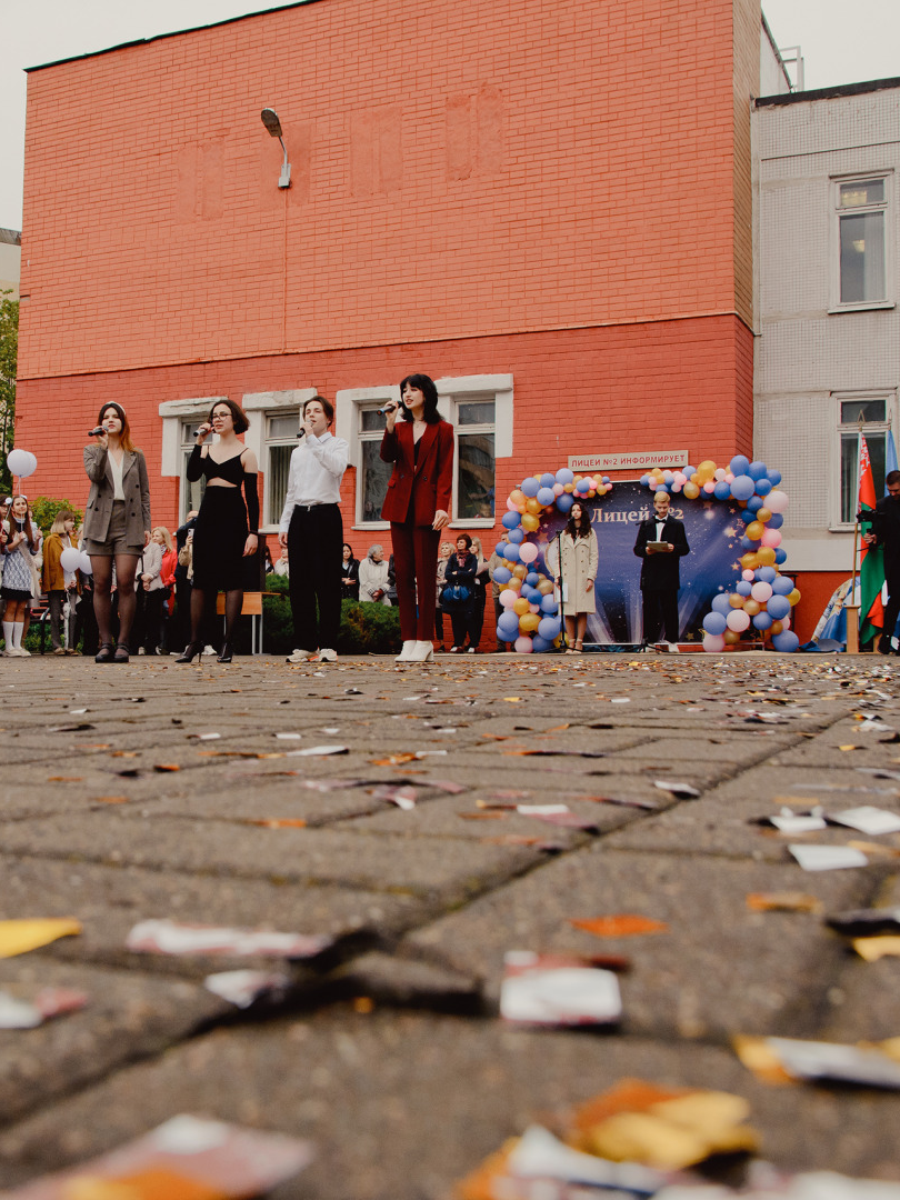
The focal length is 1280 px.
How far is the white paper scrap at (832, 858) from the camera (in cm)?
184.6
